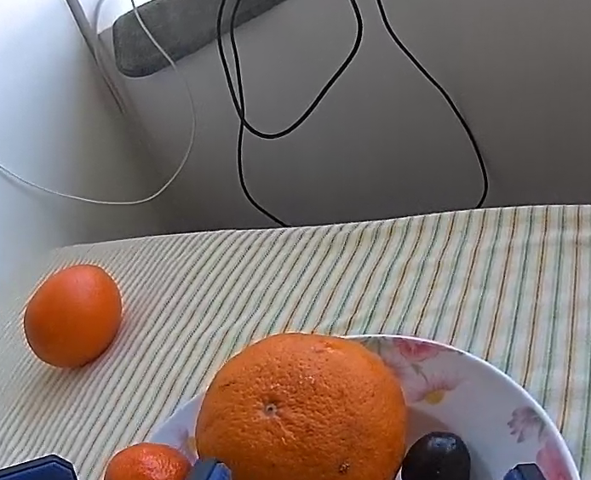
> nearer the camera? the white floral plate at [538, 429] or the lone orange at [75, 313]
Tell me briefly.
I'd say the white floral plate.
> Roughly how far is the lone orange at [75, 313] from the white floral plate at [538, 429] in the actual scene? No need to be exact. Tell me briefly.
286 millimeters
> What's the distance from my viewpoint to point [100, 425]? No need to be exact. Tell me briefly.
280 millimeters from the camera.
